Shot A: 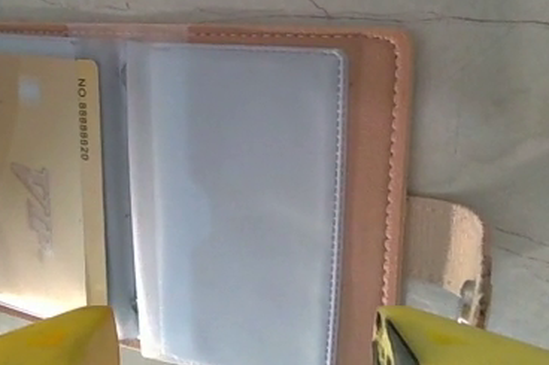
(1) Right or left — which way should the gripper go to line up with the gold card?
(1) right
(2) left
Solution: (2)
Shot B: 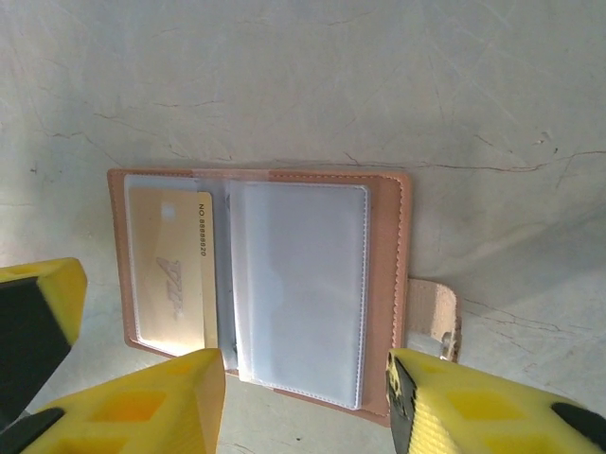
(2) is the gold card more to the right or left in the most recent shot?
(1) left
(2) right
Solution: (1)
